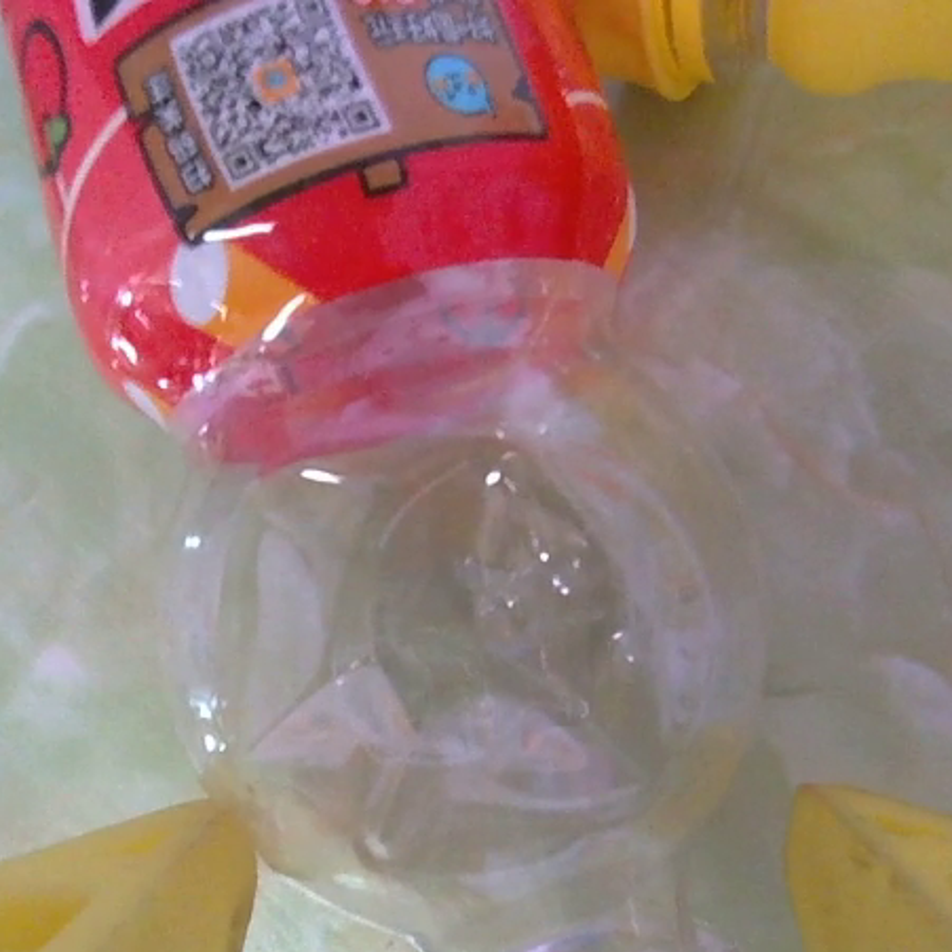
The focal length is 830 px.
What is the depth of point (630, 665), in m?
0.095
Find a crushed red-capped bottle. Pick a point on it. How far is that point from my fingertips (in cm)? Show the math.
Where the fingertips would meet: at (519, 830), depth ~ 9.3 cm
Crushed red-capped bottle: at (256, 159), depth ~ 6.3 cm
Forward = object depth - fingertip depth = 6.3 - 9.3 = -3.0 cm
Right of the fingertips ~ -2.1 cm
Down from the fingertips ~ -6.4 cm
Distance = sqrt(forward**2 + right**2 + down**2) = sqrt((-3.0)**2 + (-2.1)**2 + (-6.4)**2) = 7.4 cm
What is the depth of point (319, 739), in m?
0.084
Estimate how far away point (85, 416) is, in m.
0.134
